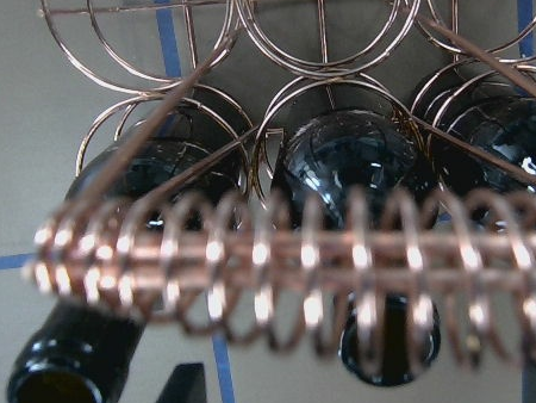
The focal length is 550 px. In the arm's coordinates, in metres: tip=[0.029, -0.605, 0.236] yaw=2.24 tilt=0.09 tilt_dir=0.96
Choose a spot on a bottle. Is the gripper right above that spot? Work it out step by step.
Bottle: at (68, 379)
Going straight down, the gripper lands at: (328, 186)
Offset right in the picture ≈ -0.075 m
Offset up in the picture ≈ 0.011 m, after correcting for the viewing angle (in raw pixels, the point is below the landing spot)
Picture right, in the arm's axes = (cos(yaw), sin(yaw)) = (cos(2.24), sin(2.24)) = (-0.620, 0.784)
Picture up, in the arm's axes = (-sin(yaw), cos(yaw)) = (-0.784, -0.620)
Move = offset right · picture right + offset up · picture up = -0.075 · (-0.620, 0.784) + 0.011 · (-0.784, -0.620) = (0.038, -0.066) m
Goal = tip + move = (0.029, -0.605) + (0.038, -0.066) = (0.067, -0.671) m
Distance to move = √(0.038² + (-0.066)²) = 0.076 m
Lined up (within 0.02 m)? 0.076 ≥ 0.02, so no
